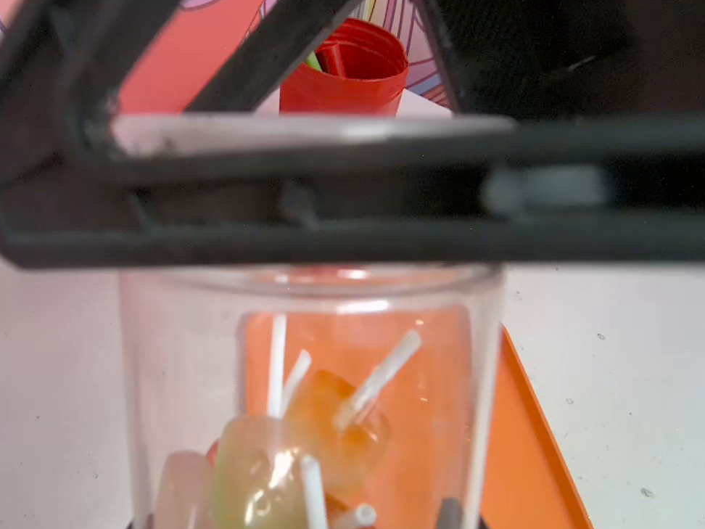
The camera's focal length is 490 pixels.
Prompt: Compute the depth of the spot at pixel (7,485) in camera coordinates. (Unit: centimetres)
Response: 28.4

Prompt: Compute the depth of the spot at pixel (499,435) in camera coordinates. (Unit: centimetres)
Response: 37.9

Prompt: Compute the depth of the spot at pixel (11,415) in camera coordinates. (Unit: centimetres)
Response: 31.3

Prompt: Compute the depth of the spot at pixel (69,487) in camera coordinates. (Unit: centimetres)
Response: 29.3

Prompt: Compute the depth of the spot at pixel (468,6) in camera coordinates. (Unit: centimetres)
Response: 10.6

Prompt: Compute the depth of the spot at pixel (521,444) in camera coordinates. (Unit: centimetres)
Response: 37.7

